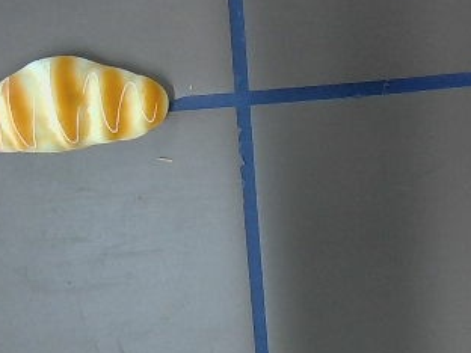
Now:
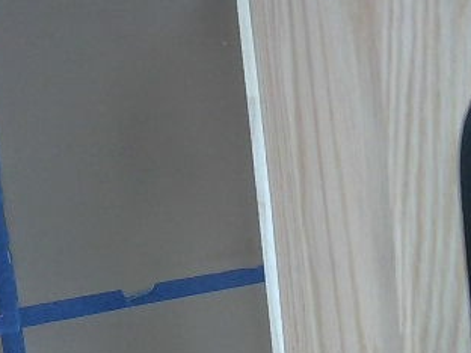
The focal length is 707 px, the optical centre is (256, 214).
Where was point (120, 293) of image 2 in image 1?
out of view
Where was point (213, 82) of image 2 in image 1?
out of view
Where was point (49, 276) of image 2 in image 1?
out of view
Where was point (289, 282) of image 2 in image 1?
out of view
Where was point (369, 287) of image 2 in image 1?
out of view
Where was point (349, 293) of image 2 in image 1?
out of view
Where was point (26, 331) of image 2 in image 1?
out of view
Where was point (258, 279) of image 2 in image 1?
out of view
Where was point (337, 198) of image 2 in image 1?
out of view
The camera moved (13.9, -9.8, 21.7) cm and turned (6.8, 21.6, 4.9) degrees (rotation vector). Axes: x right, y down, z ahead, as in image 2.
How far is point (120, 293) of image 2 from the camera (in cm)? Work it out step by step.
In image 1: out of view, so can't triangulate
Depth ≈ 34.8 cm
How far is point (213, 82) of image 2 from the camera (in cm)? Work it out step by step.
In image 1: out of view, so can't triangulate
Depth ≈ 35.6 cm
